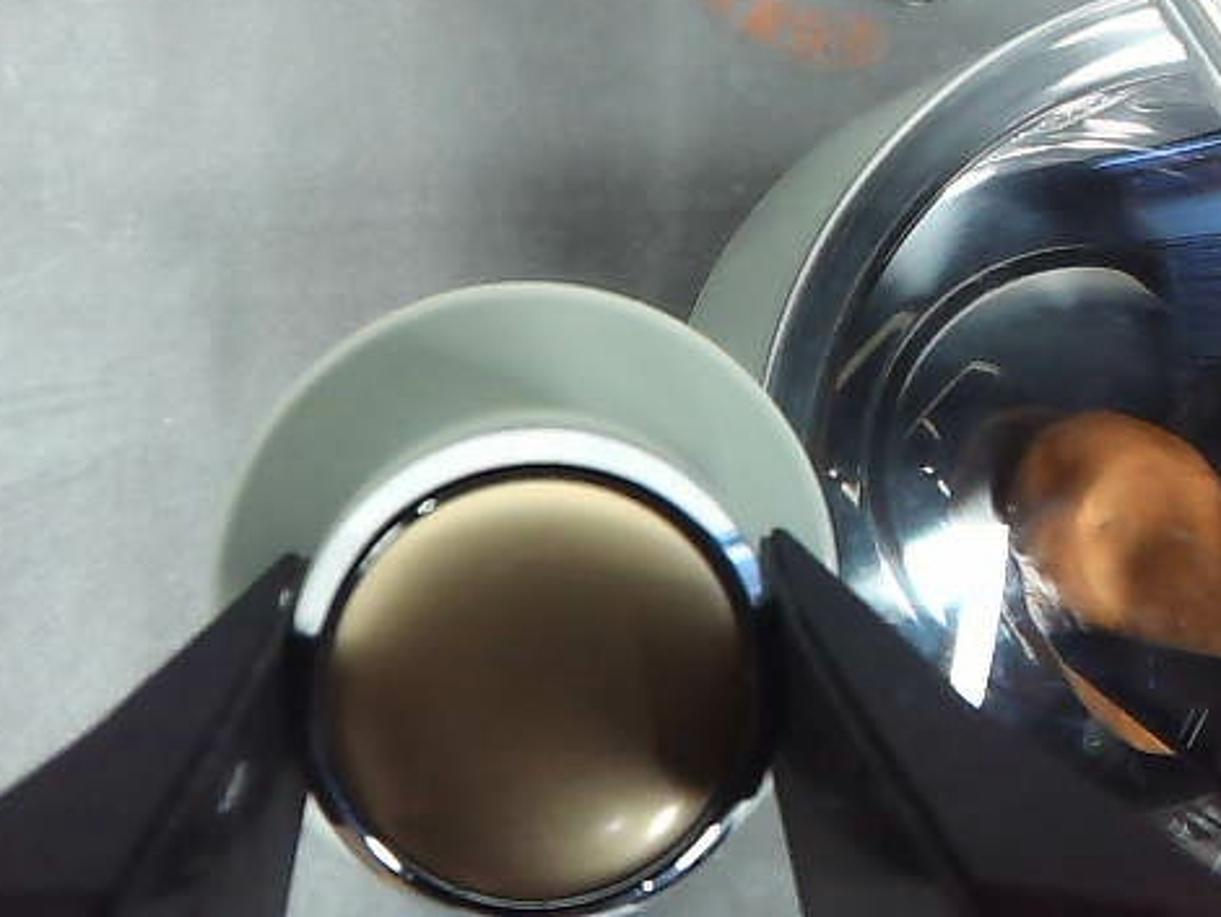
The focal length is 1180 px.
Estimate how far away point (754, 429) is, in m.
0.126
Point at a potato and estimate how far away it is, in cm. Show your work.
Position in the image: (1146, 541)
Endpoints: (1129, 635), (1185, 440)
Span in the image = √((1185 - 1129)² + (635 - 440)²) = 203 px
Real span ≈ 5.5 cm
Depth = focal length × real span / span in the image = 1180 × 5.5 / 203 = 32.0 cm
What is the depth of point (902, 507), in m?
0.298
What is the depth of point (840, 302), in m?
0.269
